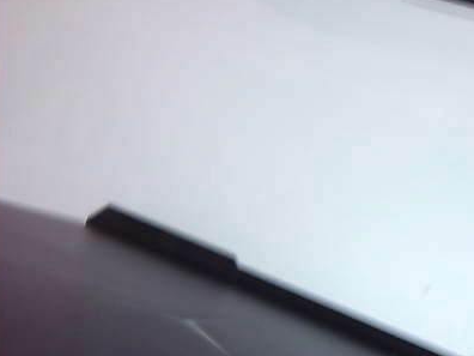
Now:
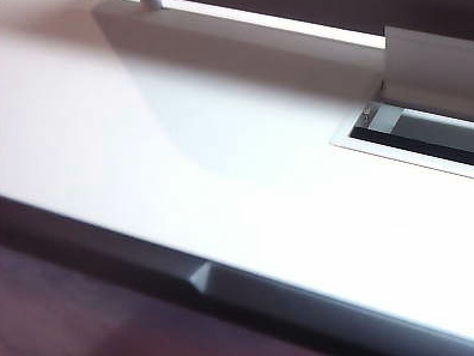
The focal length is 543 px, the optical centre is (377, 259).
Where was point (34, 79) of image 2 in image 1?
out of view
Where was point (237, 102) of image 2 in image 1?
out of view
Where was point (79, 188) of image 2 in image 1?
[161, 38]
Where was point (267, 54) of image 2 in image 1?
out of view
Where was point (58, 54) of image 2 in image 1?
out of view
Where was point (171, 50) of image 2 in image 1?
out of view
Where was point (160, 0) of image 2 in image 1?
out of view
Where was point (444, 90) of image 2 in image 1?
out of view
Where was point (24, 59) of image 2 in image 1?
out of view
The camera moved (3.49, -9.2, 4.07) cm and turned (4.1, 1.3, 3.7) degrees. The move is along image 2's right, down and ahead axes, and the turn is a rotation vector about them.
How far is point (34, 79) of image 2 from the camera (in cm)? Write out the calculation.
Same point in image 1: out of view, so can't triangulate
Depth by eye ≈ 57.8 cm
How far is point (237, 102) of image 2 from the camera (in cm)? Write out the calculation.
Same point in image 1: out of view, so can't triangulate
Depth by eye ≈ 53.7 cm
